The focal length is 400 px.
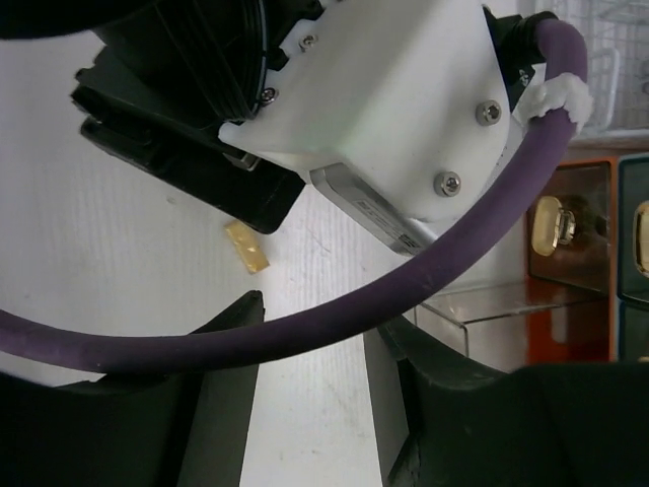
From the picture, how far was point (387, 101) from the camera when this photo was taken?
79mm

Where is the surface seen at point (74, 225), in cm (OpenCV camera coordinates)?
(-14.6, -1.2, 22.9)

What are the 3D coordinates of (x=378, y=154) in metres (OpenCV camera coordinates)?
(0.010, -0.018, 0.080)

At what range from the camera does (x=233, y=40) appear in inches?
4.16

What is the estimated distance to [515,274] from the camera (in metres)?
0.30

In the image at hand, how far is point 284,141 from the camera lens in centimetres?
9.2

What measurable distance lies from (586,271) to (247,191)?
8.80 inches

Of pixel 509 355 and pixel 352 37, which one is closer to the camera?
pixel 352 37

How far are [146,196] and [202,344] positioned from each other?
0.619ft

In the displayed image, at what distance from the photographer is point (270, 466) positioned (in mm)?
274

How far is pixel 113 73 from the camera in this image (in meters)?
0.14

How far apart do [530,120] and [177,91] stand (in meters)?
0.10

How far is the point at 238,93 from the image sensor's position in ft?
0.34

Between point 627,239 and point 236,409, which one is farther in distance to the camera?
point 627,239

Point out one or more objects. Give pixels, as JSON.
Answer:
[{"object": "clear drawer", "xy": [497, 304]}]

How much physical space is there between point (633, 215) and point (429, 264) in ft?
0.68

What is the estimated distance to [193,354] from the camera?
2.89 inches

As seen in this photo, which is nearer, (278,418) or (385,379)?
(385,379)
